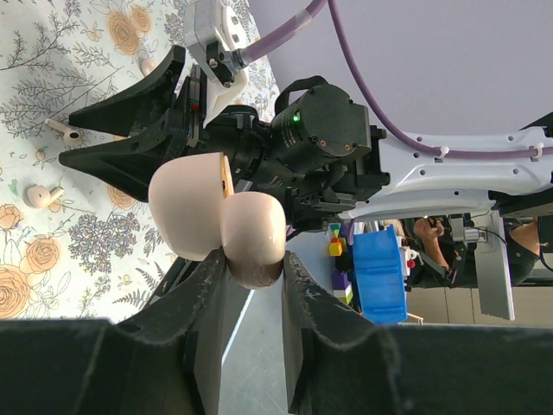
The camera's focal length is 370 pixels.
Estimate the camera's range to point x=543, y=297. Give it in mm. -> 4473 mm
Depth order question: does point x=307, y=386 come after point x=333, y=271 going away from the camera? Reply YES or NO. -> NO
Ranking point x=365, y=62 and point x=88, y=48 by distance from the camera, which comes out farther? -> point x=365, y=62
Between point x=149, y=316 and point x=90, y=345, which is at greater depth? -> point x=149, y=316
